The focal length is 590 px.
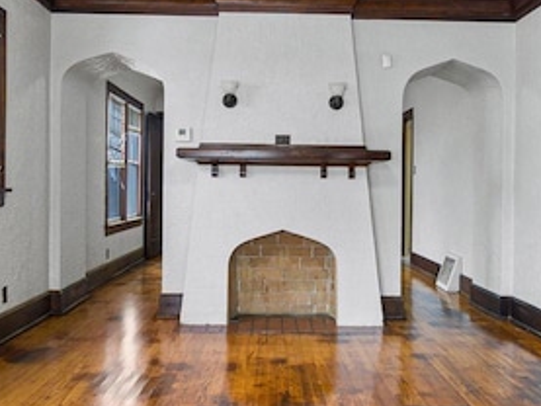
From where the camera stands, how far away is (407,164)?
29.2 ft

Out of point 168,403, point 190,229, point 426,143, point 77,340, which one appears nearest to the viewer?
point 168,403

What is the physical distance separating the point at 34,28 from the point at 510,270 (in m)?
4.55

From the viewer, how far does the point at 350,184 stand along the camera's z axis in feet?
16.5

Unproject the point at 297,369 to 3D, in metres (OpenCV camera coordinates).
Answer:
(0.18, 1.07, 3.74)

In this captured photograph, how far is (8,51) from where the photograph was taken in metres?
4.39

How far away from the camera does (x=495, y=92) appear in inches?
210

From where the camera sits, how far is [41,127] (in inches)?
197

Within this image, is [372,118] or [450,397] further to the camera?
[372,118]

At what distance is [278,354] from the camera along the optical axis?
410 cm

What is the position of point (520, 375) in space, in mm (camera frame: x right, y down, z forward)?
(1553, 1073, 3606)

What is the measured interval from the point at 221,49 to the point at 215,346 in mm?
2495

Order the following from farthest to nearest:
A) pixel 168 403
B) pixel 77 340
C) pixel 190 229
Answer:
pixel 190 229
pixel 77 340
pixel 168 403

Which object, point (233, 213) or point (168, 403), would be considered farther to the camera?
point (233, 213)

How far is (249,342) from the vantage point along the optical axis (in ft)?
14.5

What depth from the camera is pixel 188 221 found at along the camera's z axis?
17.3 feet

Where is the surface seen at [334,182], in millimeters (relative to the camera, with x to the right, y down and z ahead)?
(556, -175, 5026)

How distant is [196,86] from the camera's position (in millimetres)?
5230

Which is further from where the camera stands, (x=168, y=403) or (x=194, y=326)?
(x=194, y=326)

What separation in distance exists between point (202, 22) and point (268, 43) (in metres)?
0.65

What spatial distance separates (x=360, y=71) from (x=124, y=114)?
3671 millimetres

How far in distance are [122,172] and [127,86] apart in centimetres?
113

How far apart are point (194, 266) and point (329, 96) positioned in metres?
1.86
